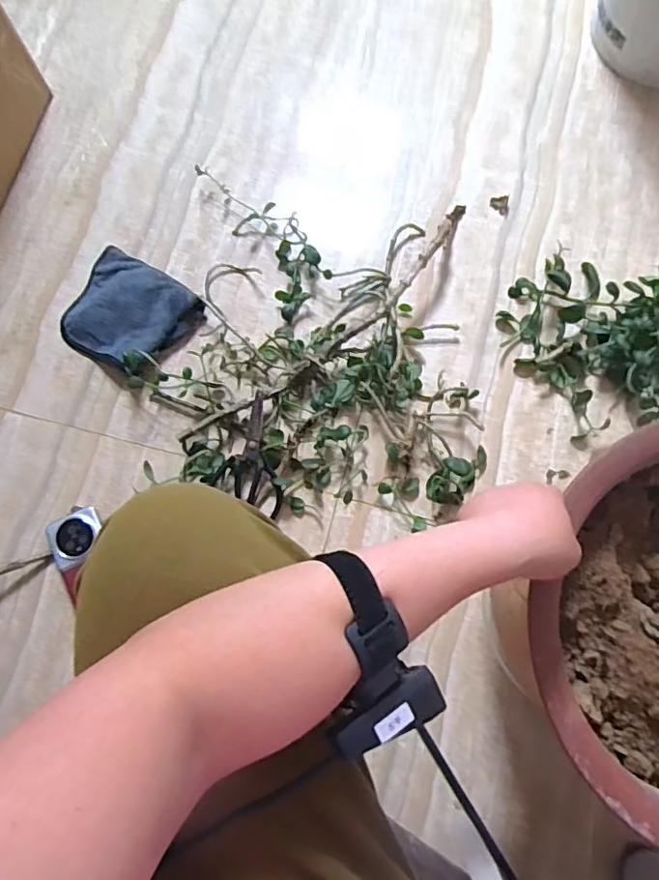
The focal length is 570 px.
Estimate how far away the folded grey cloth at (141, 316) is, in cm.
92.8
